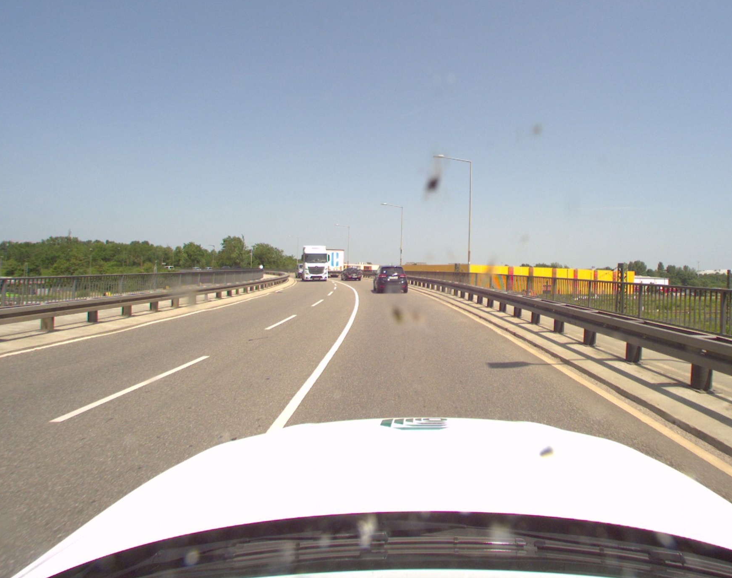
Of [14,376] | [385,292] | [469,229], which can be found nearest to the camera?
[14,376]

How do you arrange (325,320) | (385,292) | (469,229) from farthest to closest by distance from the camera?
(469,229), (385,292), (325,320)

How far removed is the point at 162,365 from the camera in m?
6.80

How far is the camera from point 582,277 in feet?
41.1

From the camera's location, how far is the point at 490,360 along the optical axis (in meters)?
6.43

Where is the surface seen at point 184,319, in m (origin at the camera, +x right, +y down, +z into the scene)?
(-5.22, 0.85, 12.72)

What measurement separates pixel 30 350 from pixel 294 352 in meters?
4.92

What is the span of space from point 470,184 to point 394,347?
856 inches

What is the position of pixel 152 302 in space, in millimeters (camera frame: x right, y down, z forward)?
(-6732, 380, 13994)

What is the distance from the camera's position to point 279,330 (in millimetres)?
10078

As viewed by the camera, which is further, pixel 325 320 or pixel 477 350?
pixel 325 320

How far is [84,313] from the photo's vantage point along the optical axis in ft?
41.6

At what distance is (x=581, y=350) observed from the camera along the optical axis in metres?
6.43

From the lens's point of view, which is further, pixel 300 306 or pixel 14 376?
pixel 300 306

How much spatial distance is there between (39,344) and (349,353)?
6.32 m

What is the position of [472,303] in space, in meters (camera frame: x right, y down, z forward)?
(4.00, 0.51, 14.83)

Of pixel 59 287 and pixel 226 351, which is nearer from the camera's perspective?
pixel 226 351

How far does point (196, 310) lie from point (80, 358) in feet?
24.9

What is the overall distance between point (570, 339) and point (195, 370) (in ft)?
21.1

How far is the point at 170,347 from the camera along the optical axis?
8271 mm

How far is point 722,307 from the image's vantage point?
7062mm

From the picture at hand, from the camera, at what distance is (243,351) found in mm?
7597

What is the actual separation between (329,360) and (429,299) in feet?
36.9
